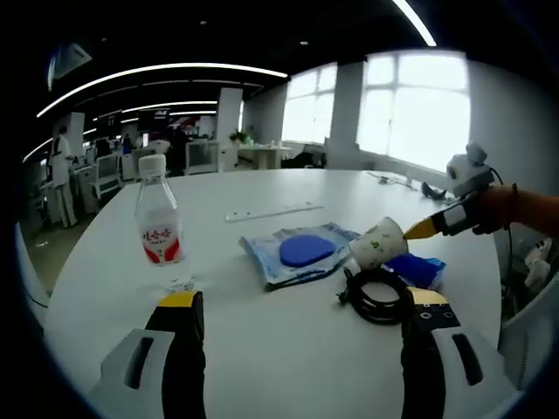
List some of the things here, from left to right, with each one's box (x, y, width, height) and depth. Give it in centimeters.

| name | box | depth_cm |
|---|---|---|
| clear plastic bottle | [135, 155, 56, 133] | 15.0 |
| office chair | [184, 141, 36, 34] | 194.6 |
| white power strip | [225, 202, 100, 21] | 44.9 |
| green potted plant | [229, 130, 19, 15] | 319.9 |
| blue wet wipes package | [240, 223, 119, 68] | 30.2 |
| black coiled cable | [338, 268, 74, 57] | 19.8 |
| blue wet wipes package | [384, 253, 62, 36] | 24.4 |

